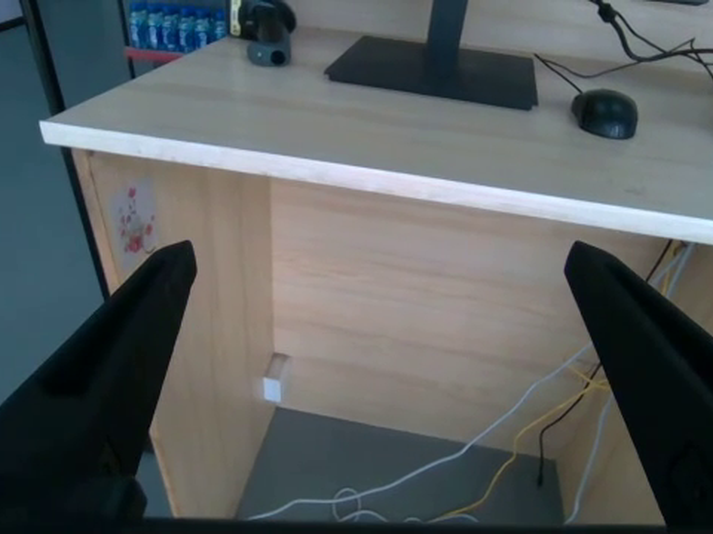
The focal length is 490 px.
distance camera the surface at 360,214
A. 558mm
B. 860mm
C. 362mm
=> B. 860mm
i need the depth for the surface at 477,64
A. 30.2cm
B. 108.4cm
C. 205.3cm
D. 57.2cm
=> D. 57.2cm
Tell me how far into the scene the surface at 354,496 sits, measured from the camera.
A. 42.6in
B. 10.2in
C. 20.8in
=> A. 42.6in
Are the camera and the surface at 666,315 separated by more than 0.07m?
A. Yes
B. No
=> A. Yes
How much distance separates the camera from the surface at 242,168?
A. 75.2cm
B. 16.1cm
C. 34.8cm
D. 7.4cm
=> C. 34.8cm
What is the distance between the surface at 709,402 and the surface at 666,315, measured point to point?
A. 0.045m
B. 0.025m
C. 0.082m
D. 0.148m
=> B. 0.025m
